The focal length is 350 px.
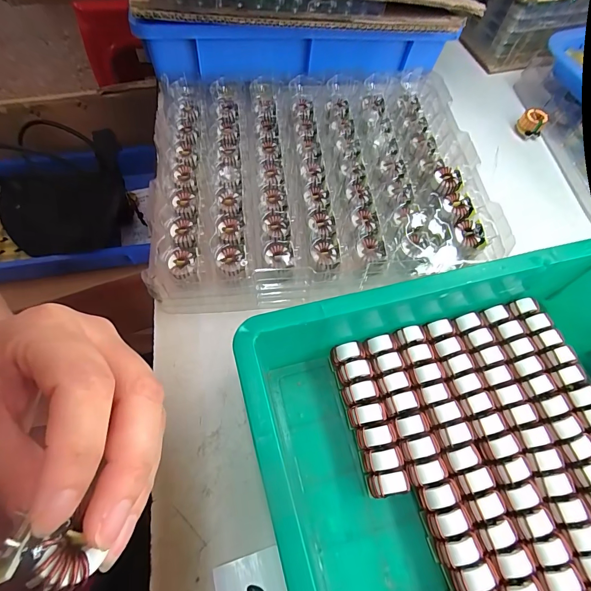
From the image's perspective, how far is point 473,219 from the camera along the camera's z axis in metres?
0.301

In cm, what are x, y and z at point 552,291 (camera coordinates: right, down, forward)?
(22.3, -0.4, 29.9)

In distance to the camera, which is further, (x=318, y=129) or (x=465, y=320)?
(x=318, y=129)

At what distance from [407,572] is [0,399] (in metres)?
0.250

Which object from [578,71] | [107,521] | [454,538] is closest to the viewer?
[107,521]

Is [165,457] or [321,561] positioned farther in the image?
[165,457]

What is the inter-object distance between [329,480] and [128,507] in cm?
17.2

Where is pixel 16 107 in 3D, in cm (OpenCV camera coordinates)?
(-45.8, -30.9, 56.9)

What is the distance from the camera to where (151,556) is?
0.748 ft

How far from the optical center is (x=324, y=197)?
32.8 centimetres

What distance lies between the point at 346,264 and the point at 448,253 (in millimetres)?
84

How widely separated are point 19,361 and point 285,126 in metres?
0.330

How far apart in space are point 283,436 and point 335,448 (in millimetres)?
40

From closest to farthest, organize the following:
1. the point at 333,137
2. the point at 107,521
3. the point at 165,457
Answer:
the point at 107,521
the point at 165,457
the point at 333,137

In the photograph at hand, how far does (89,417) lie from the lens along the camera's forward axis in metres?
0.104

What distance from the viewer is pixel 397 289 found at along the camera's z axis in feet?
0.760

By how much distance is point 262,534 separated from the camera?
23.5 centimetres

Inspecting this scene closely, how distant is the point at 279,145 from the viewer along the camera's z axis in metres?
0.353

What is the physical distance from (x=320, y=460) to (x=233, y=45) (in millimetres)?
423

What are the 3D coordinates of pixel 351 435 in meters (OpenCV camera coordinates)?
(0.042, 0.106, 0.261)

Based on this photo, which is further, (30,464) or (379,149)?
(379,149)

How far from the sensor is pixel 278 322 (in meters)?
0.218

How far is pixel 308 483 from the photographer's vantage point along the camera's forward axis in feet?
0.808
